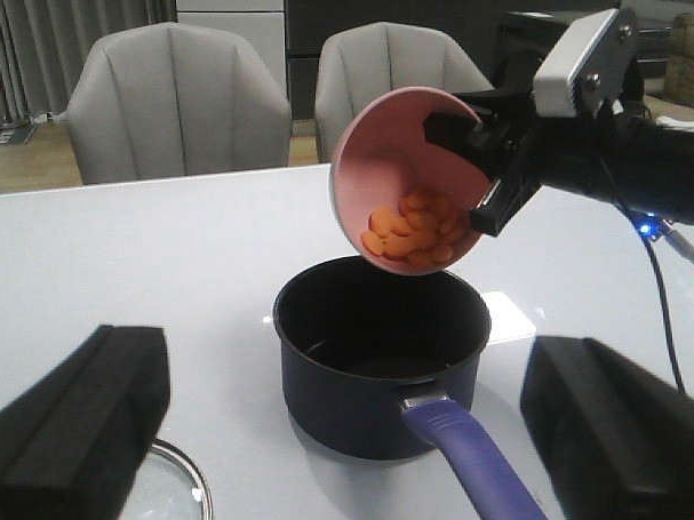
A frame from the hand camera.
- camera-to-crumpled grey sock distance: No crumpled grey sock in view.
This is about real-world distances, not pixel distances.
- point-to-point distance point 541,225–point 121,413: 75.5 cm.
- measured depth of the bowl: 43.4 cm.
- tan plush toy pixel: No tan plush toy visible.
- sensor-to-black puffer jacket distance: Not in frame.
